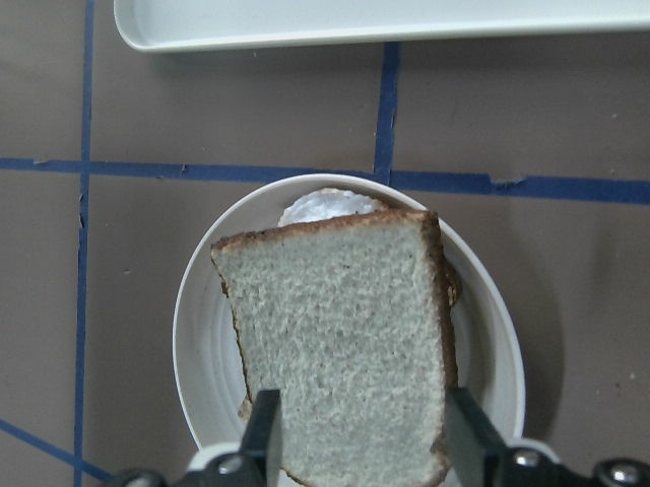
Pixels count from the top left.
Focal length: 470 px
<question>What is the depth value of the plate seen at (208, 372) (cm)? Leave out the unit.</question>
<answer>28.8</answer>
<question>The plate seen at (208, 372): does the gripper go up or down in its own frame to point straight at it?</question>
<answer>down</answer>
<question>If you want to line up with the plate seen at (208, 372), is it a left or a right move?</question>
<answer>left</answer>
